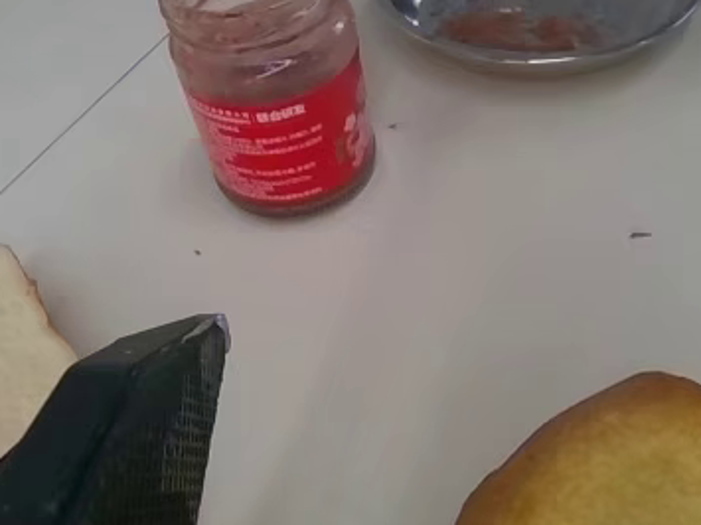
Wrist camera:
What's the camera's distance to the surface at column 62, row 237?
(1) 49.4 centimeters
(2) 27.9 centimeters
(2) 27.9 centimeters
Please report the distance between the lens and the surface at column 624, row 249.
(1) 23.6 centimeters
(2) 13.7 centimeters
(1) 23.6 centimeters
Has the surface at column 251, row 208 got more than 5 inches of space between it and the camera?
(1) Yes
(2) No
(1) Yes
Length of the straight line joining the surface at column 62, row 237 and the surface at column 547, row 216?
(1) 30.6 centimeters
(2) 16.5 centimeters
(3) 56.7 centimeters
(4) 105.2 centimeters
(2) 16.5 centimeters
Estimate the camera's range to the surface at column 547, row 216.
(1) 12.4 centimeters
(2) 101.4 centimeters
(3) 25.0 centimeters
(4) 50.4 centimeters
(3) 25.0 centimeters
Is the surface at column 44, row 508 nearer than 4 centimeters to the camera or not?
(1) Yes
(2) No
(2) No
